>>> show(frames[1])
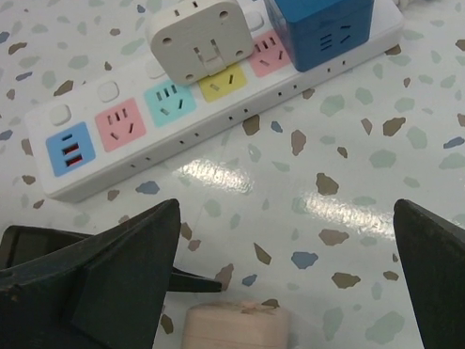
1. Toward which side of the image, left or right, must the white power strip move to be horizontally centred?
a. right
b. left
a
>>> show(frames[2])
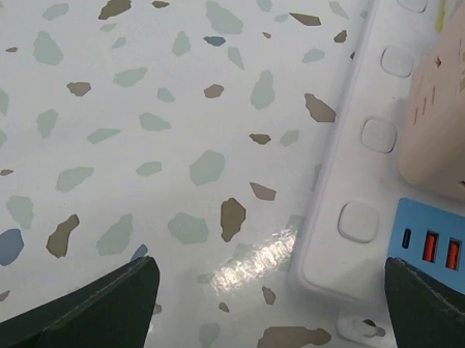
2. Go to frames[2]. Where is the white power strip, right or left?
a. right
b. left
a
